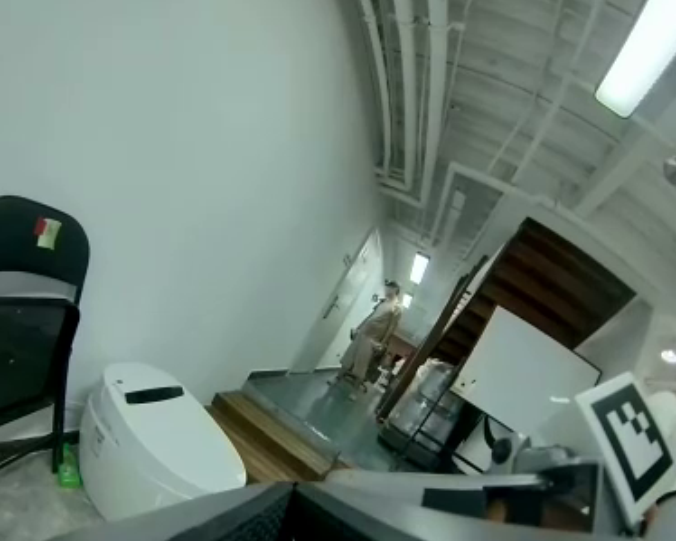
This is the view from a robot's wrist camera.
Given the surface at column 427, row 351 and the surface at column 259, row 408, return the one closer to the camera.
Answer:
The surface at column 259, row 408
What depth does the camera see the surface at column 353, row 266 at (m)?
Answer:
Approx. 3.46 m
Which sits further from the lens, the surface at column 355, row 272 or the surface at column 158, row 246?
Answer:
The surface at column 355, row 272
